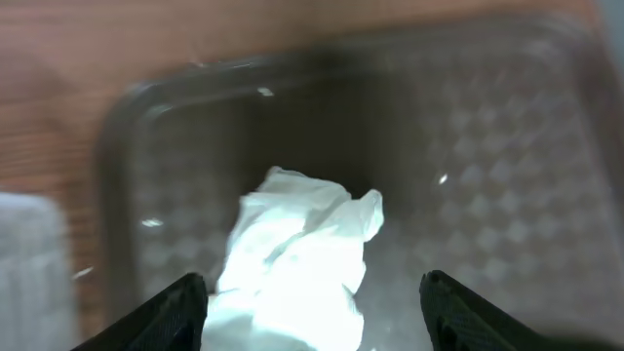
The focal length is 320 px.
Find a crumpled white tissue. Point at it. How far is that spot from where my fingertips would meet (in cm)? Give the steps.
Where the fingertips would meet: pixel (311, 288), depth ≈ 9.5 cm
Crumpled white tissue: pixel (303, 243), depth ≈ 15.6 cm
Ahead = object depth - fingertip depth = 15.6 - 9.5 = 6.1 cm
Right of the fingertips ≈ -0.4 cm
Down from the fingertips ≈ -0.1 cm
Total distance = sqrt(ahead^2 + right^2 + down^2) = sqrt(6.1^2 + (-0.4)^2 + (-0.1)^2) = 6.1 cm
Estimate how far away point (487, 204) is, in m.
0.182
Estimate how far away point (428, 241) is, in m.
0.180
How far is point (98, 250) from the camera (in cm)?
18.3
